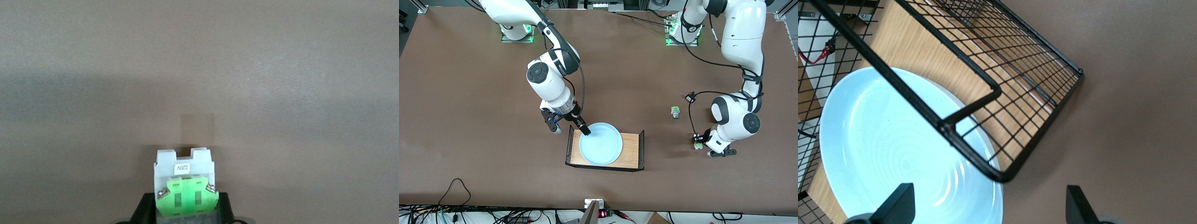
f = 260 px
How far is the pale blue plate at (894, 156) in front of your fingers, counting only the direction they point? 6.8 centimeters.
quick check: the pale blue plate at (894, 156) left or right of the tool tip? Left.
